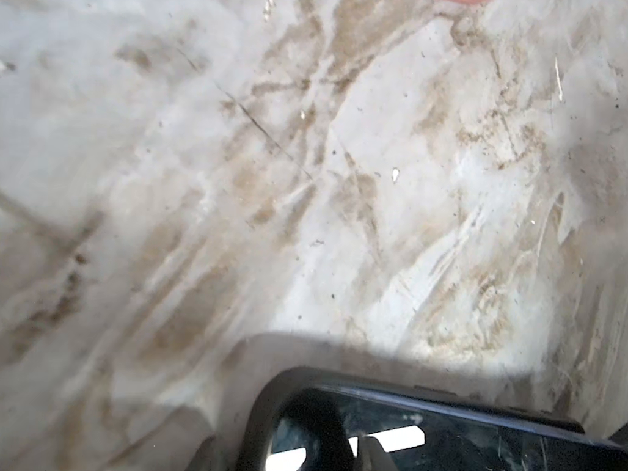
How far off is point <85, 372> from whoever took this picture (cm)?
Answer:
8.3
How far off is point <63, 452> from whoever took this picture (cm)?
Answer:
8.1
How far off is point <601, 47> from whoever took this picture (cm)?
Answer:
21.2
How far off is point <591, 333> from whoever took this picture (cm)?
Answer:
19.5
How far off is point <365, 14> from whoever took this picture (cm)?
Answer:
12.9
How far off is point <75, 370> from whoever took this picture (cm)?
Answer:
8.2
